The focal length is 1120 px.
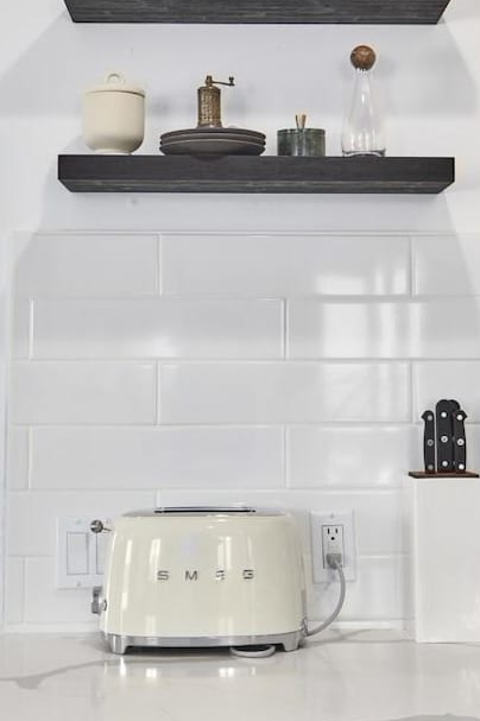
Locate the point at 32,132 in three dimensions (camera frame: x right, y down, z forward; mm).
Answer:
(-352, -387, 1889)

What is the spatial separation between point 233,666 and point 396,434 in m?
0.50

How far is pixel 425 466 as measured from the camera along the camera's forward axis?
176 centimetres

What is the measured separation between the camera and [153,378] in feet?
6.09

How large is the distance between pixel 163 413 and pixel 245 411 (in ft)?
0.45

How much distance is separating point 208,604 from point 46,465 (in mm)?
398

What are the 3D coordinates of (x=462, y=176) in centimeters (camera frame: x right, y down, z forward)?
(38, -32, 189)

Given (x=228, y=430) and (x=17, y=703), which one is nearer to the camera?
(x=17, y=703)

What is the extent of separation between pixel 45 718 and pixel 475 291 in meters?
0.98

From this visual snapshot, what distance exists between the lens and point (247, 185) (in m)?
1.78

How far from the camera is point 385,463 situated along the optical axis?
185 cm

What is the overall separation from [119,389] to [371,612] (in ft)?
1.81

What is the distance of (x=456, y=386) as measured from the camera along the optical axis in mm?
1868

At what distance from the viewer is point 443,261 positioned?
1.88m

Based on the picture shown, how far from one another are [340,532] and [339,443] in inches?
5.7

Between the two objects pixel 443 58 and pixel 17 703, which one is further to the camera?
pixel 443 58

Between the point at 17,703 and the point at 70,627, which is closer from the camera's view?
the point at 17,703

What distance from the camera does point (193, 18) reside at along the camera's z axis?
1850 millimetres

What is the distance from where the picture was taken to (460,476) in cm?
172

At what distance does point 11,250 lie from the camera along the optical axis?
1.87 m

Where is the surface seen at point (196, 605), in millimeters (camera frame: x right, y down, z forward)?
(-62, 351, 1619)
